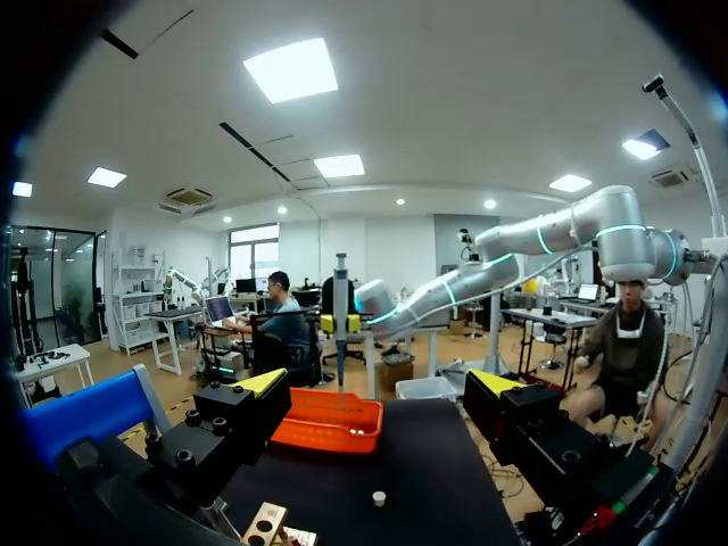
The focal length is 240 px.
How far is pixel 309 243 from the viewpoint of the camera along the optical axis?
209.87 inches

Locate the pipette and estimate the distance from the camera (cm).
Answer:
(339, 320), 38.4 cm

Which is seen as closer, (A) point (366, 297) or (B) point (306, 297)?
(A) point (366, 297)

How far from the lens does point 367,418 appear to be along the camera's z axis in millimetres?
564

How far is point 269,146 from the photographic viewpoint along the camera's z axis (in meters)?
2.191

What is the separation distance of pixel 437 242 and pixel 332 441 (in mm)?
5291

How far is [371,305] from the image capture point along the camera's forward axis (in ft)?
2.139

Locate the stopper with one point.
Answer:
(378, 496)

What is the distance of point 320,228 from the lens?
5.321 meters

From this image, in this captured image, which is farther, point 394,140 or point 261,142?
point 394,140

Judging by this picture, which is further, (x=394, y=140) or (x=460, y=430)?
(x=394, y=140)

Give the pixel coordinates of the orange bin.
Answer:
(331, 422)

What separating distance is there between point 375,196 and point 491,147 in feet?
7.453

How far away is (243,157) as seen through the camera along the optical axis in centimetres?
230.7

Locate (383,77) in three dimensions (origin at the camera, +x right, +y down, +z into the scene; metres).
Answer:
(0.060, -1.585, 1.345)

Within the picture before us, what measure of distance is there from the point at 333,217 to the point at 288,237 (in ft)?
3.851

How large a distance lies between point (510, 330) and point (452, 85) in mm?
4399

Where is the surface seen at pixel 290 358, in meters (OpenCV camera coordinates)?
(-0.587, 0.511, 1.536)

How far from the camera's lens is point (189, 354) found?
284.5 centimetres

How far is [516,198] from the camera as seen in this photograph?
389.7 centimetres
